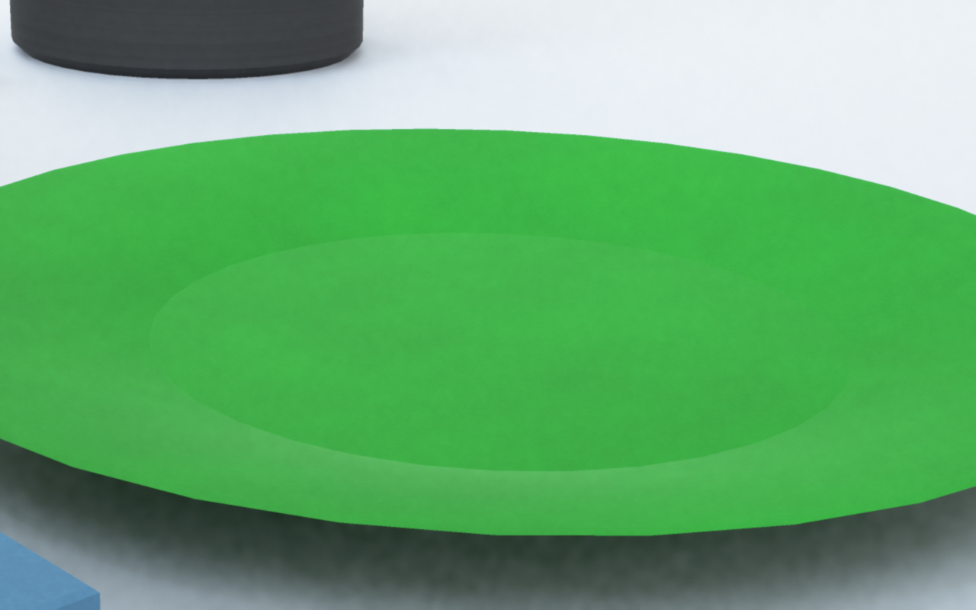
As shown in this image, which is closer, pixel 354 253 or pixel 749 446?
pixel 749 446

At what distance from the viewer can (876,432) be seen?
0.955 feet

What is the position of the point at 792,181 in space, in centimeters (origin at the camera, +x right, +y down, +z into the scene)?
(7.4, -3.0, 42.7)

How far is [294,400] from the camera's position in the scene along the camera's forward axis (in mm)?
311

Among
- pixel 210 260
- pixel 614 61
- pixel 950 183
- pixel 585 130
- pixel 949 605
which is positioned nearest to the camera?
pixel 949 605

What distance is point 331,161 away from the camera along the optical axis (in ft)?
1.428

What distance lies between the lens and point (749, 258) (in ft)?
1.304

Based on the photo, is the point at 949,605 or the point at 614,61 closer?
the point at 949,605

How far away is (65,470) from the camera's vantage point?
289 millimetres

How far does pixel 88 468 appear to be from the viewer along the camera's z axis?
0.248 m

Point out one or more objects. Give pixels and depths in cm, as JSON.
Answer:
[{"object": "plate", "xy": [491, 332], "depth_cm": 35.0}]

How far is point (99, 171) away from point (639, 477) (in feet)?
0.604

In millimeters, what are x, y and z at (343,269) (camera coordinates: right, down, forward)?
(-31, -8, 385)

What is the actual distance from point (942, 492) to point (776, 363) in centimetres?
8.9

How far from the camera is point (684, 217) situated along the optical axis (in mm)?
417

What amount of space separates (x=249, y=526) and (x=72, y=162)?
0.763 ft

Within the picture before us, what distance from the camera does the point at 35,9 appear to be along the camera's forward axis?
598 millimetres

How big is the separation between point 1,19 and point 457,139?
0.303 m
